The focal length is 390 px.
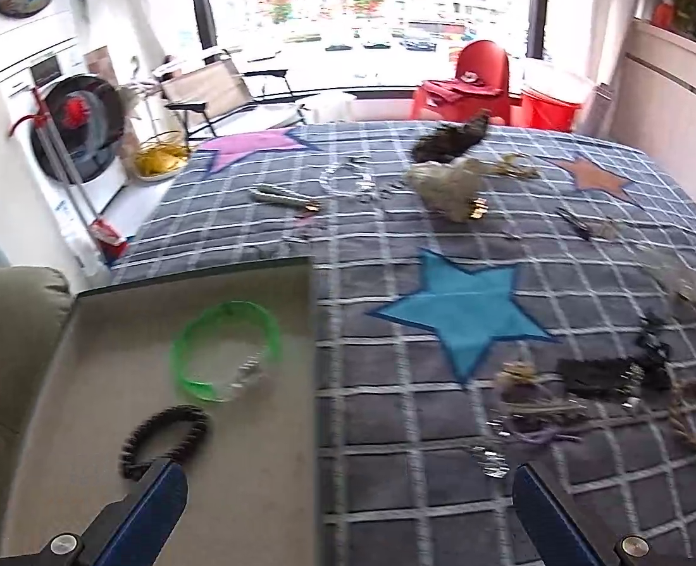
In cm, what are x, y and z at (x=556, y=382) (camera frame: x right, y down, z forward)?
(13.7, 6.0, 22.5)

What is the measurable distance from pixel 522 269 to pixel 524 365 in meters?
0.101

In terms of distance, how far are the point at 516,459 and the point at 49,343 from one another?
1.791ft

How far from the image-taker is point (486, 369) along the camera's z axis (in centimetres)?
23.7

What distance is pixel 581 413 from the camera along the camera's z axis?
0.204 metres

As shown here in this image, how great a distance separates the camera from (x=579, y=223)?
0.353 metres

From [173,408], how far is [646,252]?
1.464ft

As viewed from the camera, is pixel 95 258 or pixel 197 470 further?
pixel 95 258

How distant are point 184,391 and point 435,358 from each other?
0.546 feet

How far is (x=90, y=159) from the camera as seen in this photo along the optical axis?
145.0 cm

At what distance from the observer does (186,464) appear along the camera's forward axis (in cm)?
19.6

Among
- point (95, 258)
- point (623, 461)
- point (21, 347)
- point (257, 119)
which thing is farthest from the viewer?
point (257, 119)

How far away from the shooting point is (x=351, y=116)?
1.920 metres

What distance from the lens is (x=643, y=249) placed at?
327mm

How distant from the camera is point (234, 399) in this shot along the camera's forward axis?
0.748ft

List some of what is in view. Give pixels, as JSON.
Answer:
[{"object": "black beaded bracelet", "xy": [163, 439]}, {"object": "translucent green bangle", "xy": [224, 352]}]

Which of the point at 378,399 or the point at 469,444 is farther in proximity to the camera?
the point at 378,399

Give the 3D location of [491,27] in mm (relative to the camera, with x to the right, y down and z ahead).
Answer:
(759, -1431, 1700)
